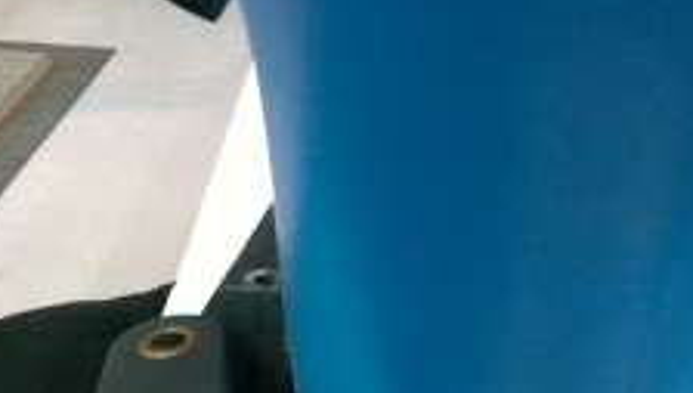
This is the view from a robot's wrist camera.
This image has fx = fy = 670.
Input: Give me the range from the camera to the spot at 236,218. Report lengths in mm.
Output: The spot at 236,218 sits about 260 mm away.
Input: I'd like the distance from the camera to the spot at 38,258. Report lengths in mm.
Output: I'd estimate 1174 mm.
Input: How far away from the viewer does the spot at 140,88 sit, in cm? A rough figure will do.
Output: Its depth is about 155 cm.
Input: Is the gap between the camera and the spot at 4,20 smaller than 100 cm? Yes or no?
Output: No
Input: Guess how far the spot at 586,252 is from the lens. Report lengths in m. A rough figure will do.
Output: It's 0.05 m away.
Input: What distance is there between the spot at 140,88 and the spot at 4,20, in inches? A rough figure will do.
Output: About 20 in.
